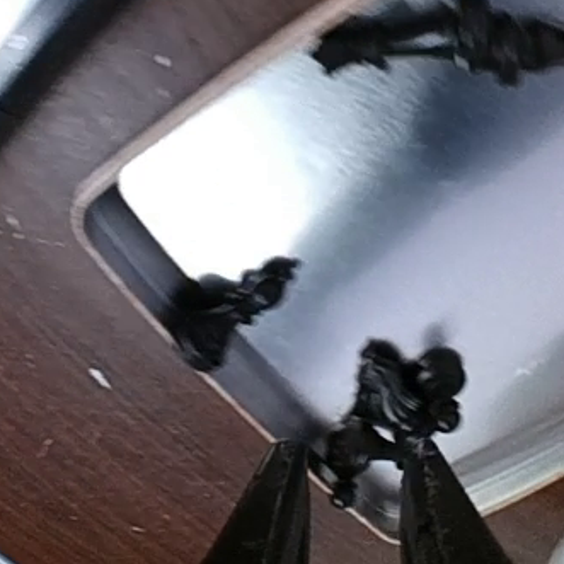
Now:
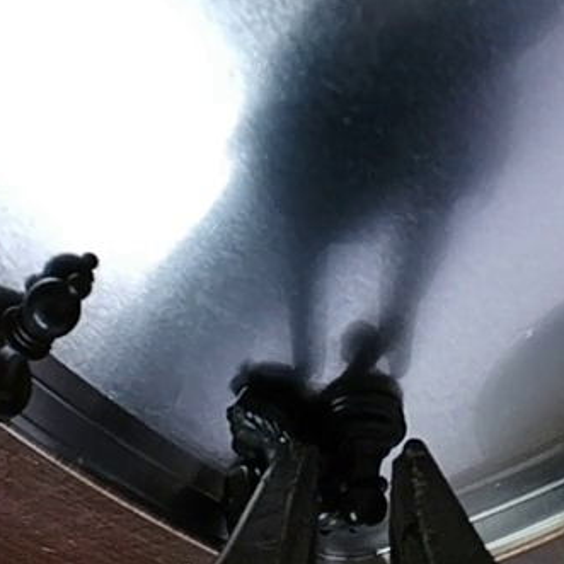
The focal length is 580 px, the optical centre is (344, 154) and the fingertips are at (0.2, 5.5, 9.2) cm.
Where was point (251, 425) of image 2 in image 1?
[375, 373]
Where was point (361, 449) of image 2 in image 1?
[440, 394]
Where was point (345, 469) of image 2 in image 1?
[432, 402]
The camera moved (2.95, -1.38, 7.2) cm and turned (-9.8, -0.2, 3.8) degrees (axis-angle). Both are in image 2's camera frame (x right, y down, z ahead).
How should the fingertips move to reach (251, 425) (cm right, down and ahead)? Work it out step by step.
In image 1: (375, 373)
Lens distortion: noticeable, but triangulation still works here
With the camera's turn undone = (375, 373) rotated by (9.8, 0.2, -3.8) degrees = (386, 263)
Disparity in y = 263 - 425 = -162 px
Pixels from centre = 263 - 154 = 109 px
Depth = (focal length · move down - pixels from centre · move ahead) / disparity = (580 · (-1.38) - 109 · 7.2) / (-162) = (-800.4 - 784.8) / (-162) = -1585.2 / (-162) = 9.8 cm
Right of the camera ≈ -1.7 cm
Down from the camera ≈ 5.0 cm
From the fingertips = (right, down, depth) - fingertips = (-1.7, 5.0, 9.8) - (0.2, 5.5, 9.2) = (-1.9, -0.5, 0.6) cm
Between the fingers? maybe
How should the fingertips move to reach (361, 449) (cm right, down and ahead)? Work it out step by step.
In image 1: (440, 394)
Lens distortion: noticeable, but triangulation still works here
With the camera's turn undone = (440, 394) rotated by (9.8, 0.2, -3.8) degrees = (449, 278)
Disparity in y = 278 - 449 = -171 px
Pixels from centre = 278 - 154 = 124 px
Depth = (focal length · move down - pixels from centre · move ahead) / disparity = (580 · (-1.38) - 124 · 7.2) / (-171) = (-800.4 - 892.8) / (-171) = -1693.2 / (-171) = 9.9 cm
Right of the camera ≈ 0.3 cm
Down from the camera ≈ 5.5 cm
From the fingertips = (right, down, depth) - fingertips = (0.3, 5.5, 9.9) - (0.2, 5.5, 9.2) = (0.1, 0.0, 0.7) cm
Between the fingers? maybe
